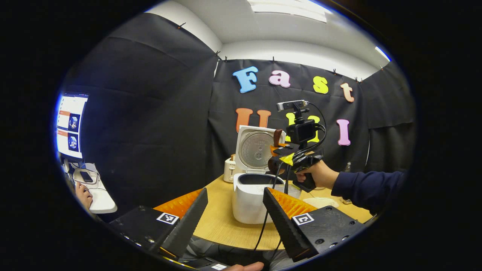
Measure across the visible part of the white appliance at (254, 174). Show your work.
Physical size ≈ 18.0 cm
Endpoints: (235, 173), (274, 177)
Size in pixels = √((274 − 235)² + (177 − 173)²) = 39 px
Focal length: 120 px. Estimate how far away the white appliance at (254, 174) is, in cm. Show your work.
Distance from the camera = focal length × physical size / size in pixels = 120 × 18.0 / 39 = 55.4 cm
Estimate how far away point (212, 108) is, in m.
1.063
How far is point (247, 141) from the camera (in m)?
0.535
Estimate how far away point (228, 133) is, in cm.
105.4
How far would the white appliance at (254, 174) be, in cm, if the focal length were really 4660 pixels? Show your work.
Distance from the camera = focal length × physical size / size in pixels = 4660 × 18.0 / 39 = 2150.8 cm
